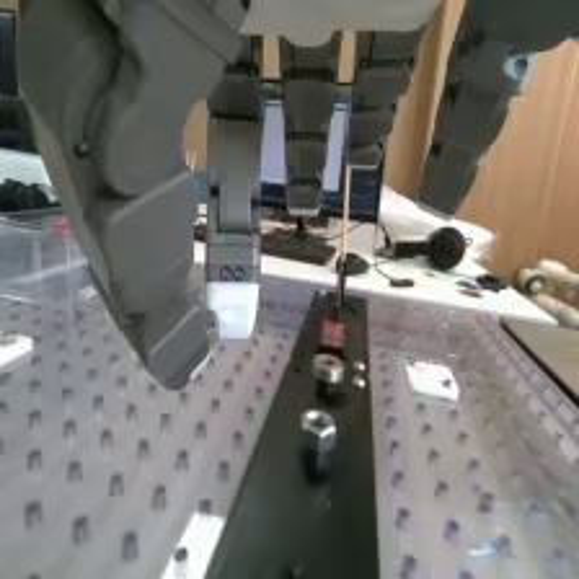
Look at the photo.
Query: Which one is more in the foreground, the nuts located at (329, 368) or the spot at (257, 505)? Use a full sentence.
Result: Measured from the camera, the closer of the nuts located at (329, 368) and the spot at (257, 505) is the spot at (257, 505).
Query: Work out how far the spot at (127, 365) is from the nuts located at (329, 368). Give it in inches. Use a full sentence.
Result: Going straight from the spot at (127, 365) to the nuts located at (329, 368) covers 6.4 in.
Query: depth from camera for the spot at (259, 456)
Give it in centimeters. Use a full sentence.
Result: The camera sees the spot at (259, 456) at a depth of 20.0 cm.
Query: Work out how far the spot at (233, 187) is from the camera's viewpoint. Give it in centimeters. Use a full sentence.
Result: The z-distance from the camera to the spot at (233, 187) is 13.8 cm.
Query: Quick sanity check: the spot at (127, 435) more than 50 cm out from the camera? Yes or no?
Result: no
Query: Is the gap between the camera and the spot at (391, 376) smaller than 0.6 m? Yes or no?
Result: yes
